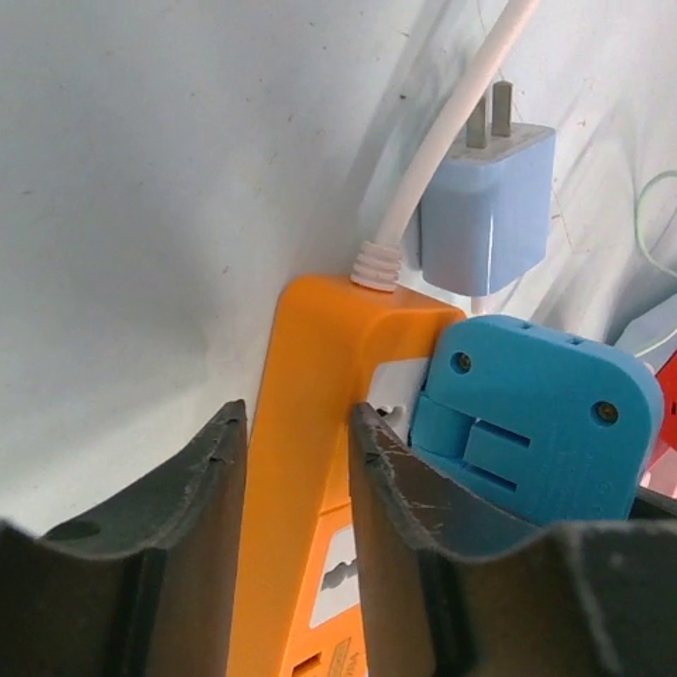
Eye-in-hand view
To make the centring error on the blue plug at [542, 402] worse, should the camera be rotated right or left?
left
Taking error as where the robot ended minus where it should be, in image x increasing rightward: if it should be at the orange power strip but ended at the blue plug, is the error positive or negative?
positive
